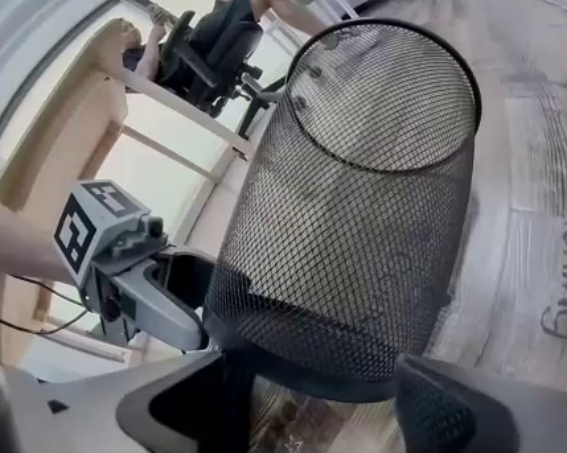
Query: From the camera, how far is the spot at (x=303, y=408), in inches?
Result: 8.2 inches
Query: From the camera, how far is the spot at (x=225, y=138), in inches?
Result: 28.0 inches
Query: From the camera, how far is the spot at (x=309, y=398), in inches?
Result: 8.3 inches
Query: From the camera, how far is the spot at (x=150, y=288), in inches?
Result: 5.4 inches
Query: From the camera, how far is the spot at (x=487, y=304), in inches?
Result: 5.1 inches
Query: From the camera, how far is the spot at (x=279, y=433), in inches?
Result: 8.2 inches
